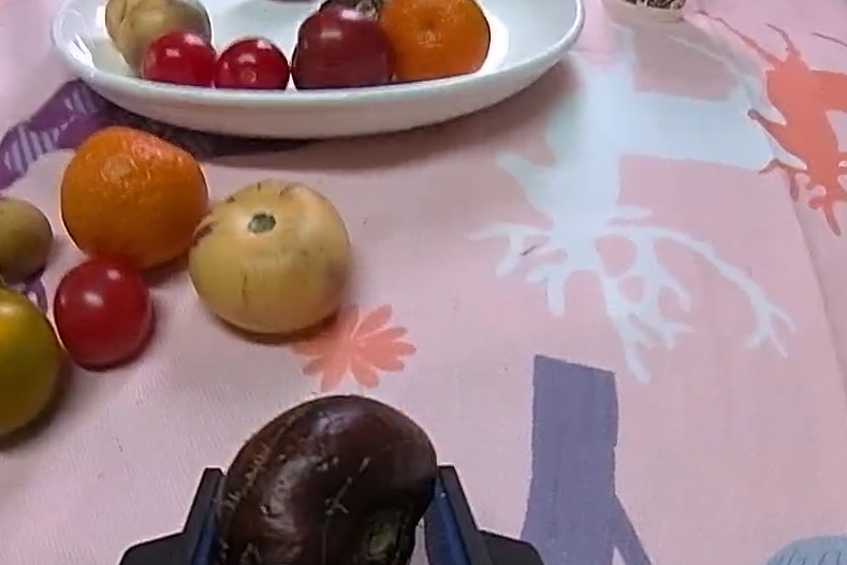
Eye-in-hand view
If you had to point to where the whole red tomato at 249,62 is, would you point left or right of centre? left
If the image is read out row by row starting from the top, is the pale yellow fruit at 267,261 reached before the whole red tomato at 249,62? no
